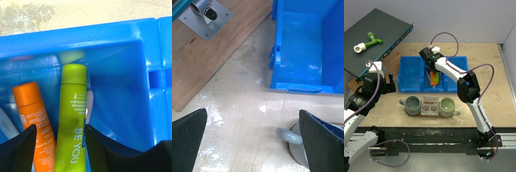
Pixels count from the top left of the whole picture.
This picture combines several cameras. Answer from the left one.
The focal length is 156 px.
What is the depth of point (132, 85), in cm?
10.8
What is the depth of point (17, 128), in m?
0.192
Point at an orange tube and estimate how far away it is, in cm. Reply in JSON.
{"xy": [32, 107], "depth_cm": 16.5}
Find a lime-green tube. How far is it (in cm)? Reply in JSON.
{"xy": [71, 104], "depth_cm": 16.6}
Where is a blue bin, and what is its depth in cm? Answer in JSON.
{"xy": [123, 43], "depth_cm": 9.1}
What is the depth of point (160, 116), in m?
0.094
